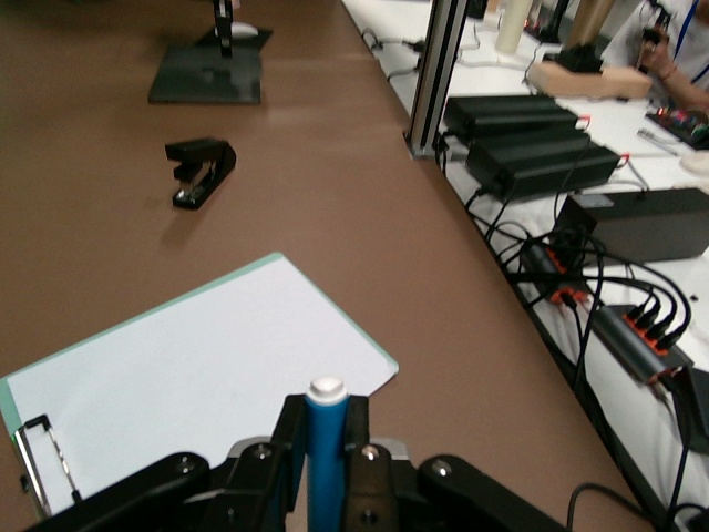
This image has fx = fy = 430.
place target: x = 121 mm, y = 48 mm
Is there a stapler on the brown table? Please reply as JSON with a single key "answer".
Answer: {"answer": "yes"}
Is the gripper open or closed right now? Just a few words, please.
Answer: Closed around an object
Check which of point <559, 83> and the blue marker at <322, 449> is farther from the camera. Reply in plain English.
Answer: That's point <559, 83>.
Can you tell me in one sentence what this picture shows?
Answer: A robot gripper holds a blue marker with a white end over a brown table with a clipboard of white paper and a black stapler, beside a white table full of black boxes and cables.
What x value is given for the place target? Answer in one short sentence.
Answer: The x value for the place target is 121 mm.
